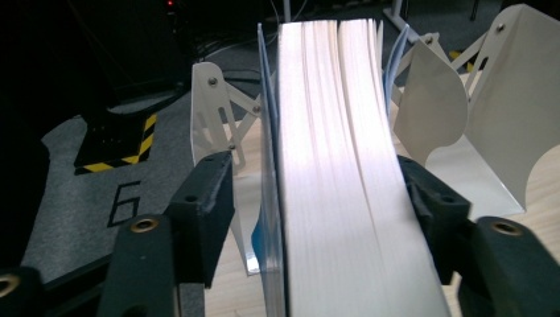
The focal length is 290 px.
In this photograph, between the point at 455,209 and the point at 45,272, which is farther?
the point at 45,272

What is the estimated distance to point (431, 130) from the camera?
305 millimetres

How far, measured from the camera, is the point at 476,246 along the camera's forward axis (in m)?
0.065

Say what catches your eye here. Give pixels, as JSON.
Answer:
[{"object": "blue book", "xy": [330, 164]}]

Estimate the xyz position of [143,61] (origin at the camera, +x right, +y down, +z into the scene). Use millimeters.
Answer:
(-701, -503, 1480)

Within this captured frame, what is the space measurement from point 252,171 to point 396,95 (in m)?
0.207

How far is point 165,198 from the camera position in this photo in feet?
3.808

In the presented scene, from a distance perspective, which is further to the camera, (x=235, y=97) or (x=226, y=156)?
(x=235, y=97)

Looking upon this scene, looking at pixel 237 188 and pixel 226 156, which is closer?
pixel 226 156

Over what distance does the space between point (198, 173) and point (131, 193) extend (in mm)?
1261

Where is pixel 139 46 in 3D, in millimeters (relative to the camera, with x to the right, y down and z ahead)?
(-695, -558, 1425)

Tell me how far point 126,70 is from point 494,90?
5.275ft

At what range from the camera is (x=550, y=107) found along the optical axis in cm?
27.2

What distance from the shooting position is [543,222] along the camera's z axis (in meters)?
0.307

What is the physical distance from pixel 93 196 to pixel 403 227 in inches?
55.34

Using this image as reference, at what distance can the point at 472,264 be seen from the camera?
0.067 meters

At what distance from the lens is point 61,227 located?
111.8cm

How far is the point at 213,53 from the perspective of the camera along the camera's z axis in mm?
1908
